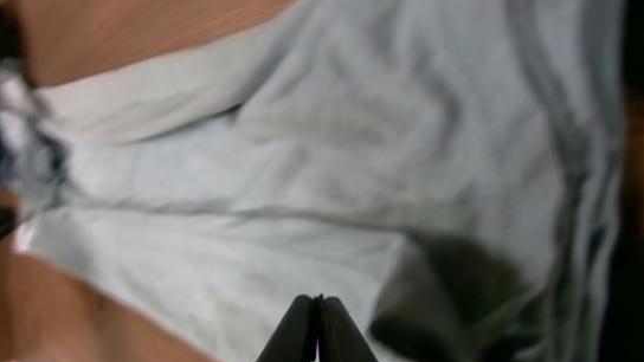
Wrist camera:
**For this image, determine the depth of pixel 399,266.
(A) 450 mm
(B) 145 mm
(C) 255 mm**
(B) 145 mm

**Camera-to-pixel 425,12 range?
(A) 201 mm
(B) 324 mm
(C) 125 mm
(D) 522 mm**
(C) 125 mm

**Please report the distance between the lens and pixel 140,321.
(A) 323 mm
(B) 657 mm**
(A) 323 mm

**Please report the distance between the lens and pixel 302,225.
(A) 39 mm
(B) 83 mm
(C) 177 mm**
(C) 177 mm

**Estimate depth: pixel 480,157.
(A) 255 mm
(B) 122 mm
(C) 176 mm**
(B) 122 mm

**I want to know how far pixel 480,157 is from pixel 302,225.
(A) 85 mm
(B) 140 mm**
(A) 85 mm

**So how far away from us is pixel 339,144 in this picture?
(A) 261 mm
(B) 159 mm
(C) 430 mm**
(B) 159 mm

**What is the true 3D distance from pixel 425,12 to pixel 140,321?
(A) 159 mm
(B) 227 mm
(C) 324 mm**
(C) 324 mm

